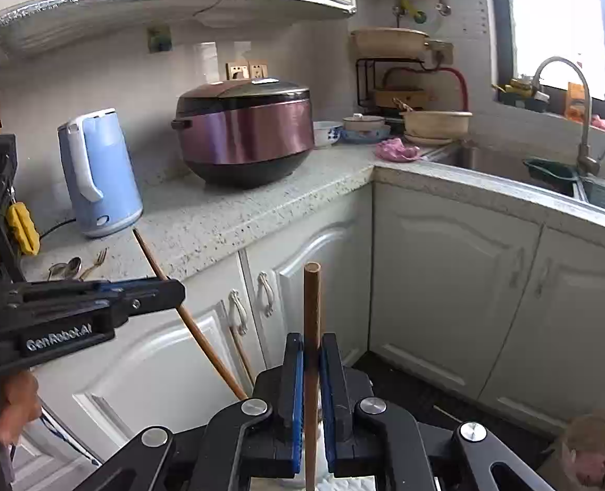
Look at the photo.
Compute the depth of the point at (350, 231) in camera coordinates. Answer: 0.834 m
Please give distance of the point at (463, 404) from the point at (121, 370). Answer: 1.053 m
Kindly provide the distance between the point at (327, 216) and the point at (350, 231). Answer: 0.121 m
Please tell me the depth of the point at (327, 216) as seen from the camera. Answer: 0.738 m
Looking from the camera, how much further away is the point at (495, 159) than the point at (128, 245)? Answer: 0.465 m
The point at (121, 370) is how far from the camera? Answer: 0.439 m
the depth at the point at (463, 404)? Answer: 0.927 m
